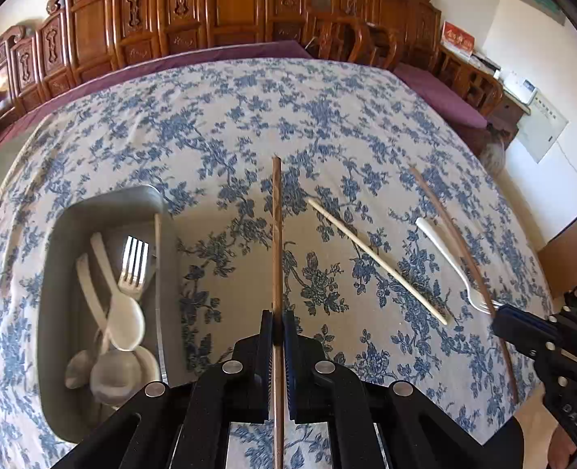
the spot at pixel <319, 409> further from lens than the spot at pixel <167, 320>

No

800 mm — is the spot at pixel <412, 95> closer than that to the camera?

Yes

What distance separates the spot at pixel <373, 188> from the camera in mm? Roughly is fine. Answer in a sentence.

The camera is separated from the spot at pixel <373, 188> by 291 mm.

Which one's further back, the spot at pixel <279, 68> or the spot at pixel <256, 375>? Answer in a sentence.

From the camera's viewpoint, the farther of the spot at pixel <279, 68> and the spot at pixel <256, 375> is the spot at pixel <279, 68>.

